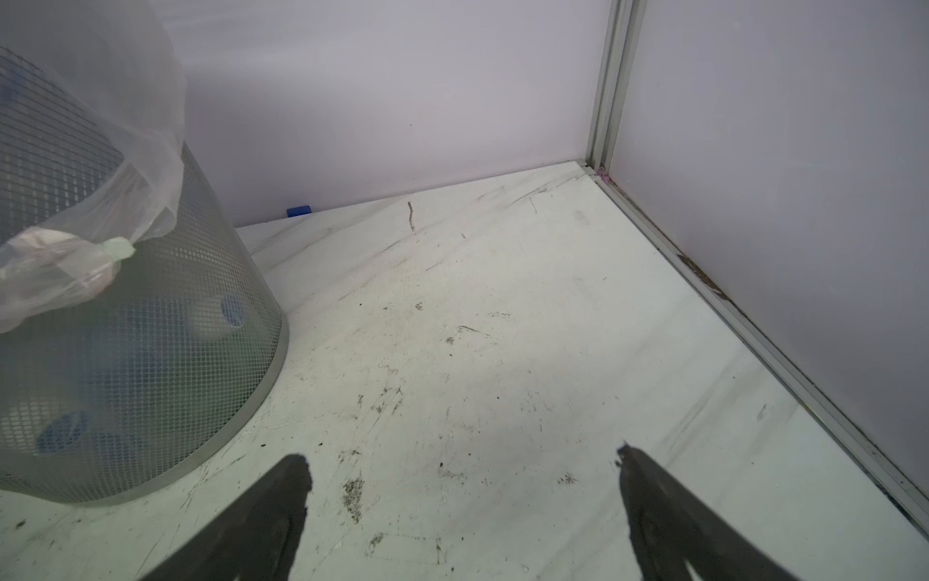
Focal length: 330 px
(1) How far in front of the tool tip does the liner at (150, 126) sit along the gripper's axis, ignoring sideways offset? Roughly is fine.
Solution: roughly 126 millimetres
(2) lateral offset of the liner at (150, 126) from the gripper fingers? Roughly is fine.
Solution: left 160 millimetres
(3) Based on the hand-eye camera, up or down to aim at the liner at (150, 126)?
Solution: up
